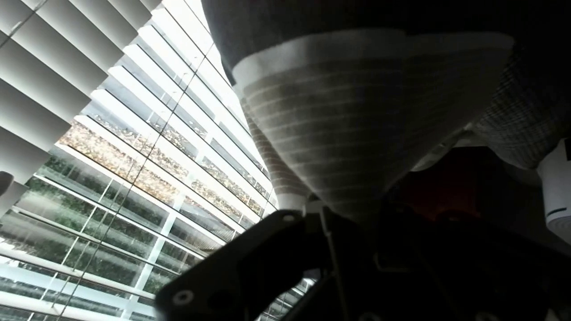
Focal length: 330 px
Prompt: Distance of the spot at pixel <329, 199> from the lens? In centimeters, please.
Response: 11.5 centimeters

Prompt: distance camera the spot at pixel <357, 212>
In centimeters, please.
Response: 11.5 centimeters

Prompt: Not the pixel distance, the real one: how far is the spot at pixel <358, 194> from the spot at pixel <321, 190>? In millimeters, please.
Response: 13 millimeters

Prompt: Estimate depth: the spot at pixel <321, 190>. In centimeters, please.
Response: 11.5 centimeters

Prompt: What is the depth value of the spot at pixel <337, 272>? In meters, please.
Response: 0.086 meters

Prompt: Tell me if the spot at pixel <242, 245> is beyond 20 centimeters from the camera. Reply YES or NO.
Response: NO

